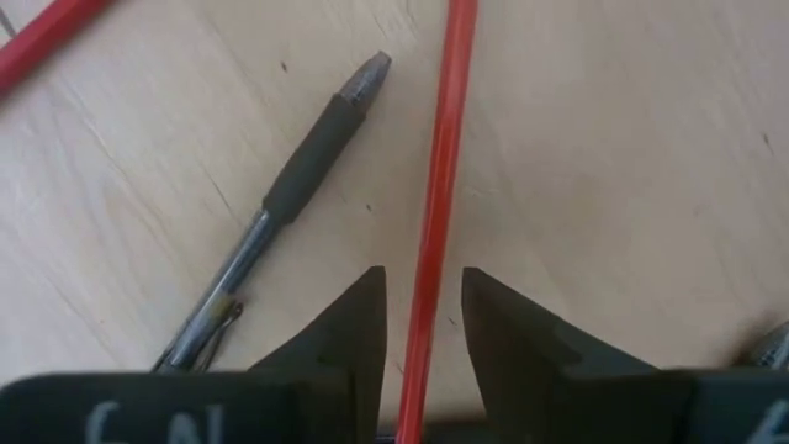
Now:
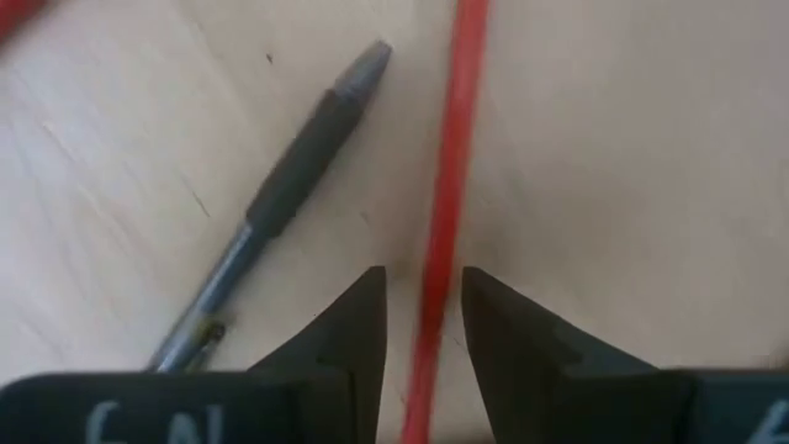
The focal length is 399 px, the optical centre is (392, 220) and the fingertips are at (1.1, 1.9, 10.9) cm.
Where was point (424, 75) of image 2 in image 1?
[419, 82]
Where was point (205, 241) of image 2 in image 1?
[225, 227]
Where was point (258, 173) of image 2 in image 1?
[273, 168]
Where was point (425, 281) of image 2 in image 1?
[421, 265]
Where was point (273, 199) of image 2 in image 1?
[287, 190]
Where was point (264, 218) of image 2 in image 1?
[279, 207]
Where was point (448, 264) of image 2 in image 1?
[441, 252]
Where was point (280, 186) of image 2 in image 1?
[293, 179]
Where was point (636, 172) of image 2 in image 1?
[610, 168]
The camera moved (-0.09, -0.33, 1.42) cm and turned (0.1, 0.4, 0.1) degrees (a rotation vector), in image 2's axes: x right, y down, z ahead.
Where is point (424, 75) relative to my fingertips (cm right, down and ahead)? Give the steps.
Same point in image 1: (419, 82)
Lens distortion: small
With the camera's turn undone = (419, 82) rotated by (-0.1, -0.4, -0.1) degrees = (416, 83)
Parallax in x = 416 − 424 = -8 px, too small to triangulate
Estimated depth ≈ 10.2 cm
Right of the camera = (x − centre x) × depth ÷ focal length = (424 − 392) × 10.2 ÷ 399 = 0.8 cm
Down from the camera = (y − centre y) × depth ÷ focal length = (75 − 220) × 10.2 ÷ 399 = -3.7 cm
Offset = (right, down, depth) − fingertips = (0.8, -3.7, 10.2) − (1.1, 1.9, 10.9) = (-0.3, -5.6, -0.7) cm
Would the fingertips close on that exact spot? no
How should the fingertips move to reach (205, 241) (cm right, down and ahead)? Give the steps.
Same point in image 1: (225, 227)
Lens distortion: small
With the camera's turn undone = (225, 227) rotated by (-0.1, -0.4, -0.1) degrees = (222, 228)
Parallax in x = 222 − 205 = 17 px
Pixels from centre = 222 − 392 = -170 px
Depth = (focal length × move right − pixels from centre × move ahead) ÷ parallax = (399 × (-0.09) − (-170) × 1.42) ÷ 17 = (-35.91 − (-241.4)) ÷ 17 = 205.49 ÷ 17 = 12.1 cm
Right of the camera = (x − centre x) × depth ÷ focal length = (205 − 392) × 12.1 ÷ 399 = -5.7 cm
Down from the camera = (y − centre y) × depth ÷ focal length = (241 − 220) × 12.1 ÷ 399 = 0.6 cm
Offset = (right, down, depth) − fingertips = (-5.7, 0.6, 12.1) − (1.1, 1.9, 10.9) = (-6.8, -1.3, 1.2) cm
Would the fingertips close on that exact spot? no
